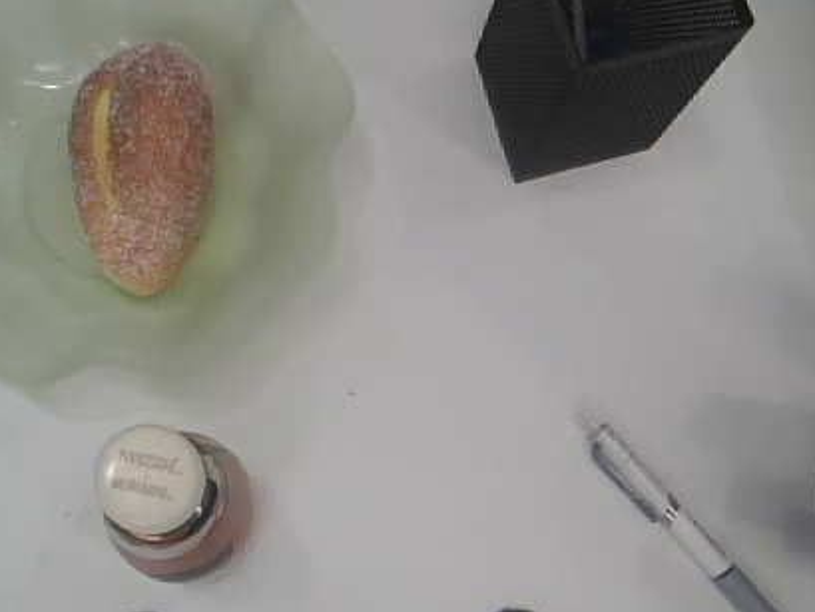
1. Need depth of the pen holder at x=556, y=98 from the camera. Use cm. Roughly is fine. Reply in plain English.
The camera sees the pen holder at x=556, y=98 at a depth of 41cm.
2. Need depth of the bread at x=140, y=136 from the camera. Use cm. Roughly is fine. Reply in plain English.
The camera sees the bread at x=140, y=136 at a depth of 41cm.
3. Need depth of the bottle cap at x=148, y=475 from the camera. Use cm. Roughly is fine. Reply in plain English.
The camera sees the bottle cap at x=148, y=475 at a depth of 29cm.
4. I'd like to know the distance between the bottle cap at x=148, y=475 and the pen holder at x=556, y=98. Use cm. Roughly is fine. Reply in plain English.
The straight-line distance between the bottle cap at x=148, y=475 and the pen holder at x=556, y=98 is 24cm.
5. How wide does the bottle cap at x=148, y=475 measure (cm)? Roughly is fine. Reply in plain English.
For the bottle cap at x=148, y=475, the width is 3cm.
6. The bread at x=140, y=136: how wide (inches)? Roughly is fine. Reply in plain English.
To fit around the bread at x=140, y=136, the fingers should spread 2in.
